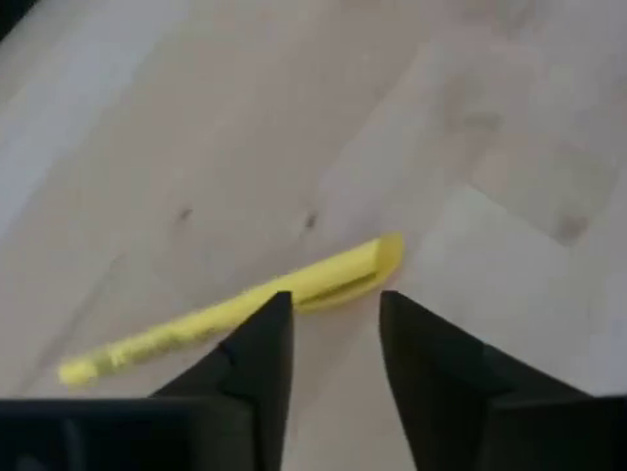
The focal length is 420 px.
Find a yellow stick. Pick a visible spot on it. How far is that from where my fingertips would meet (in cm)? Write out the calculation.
Where the fingertips would meet: pixel (340, 313), depth ≈ 11.0 cm
Yellow stick: pixel (328, 283), depth ≈ 15.7 cm
Forward = object depth - fingertip depth = 15.7 - 11.0 = 4.7 cm
Right of the fingertips ≈ 0.0 cm
Down from the fingertips ≈ -0.3 cm
Distance = √(forward² + right² + down²) = √(4.7² + 0.0² + (-0.3)²) = 4.7 cm
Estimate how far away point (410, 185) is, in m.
0.168
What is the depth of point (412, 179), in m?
0.169
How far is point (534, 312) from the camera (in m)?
0.155
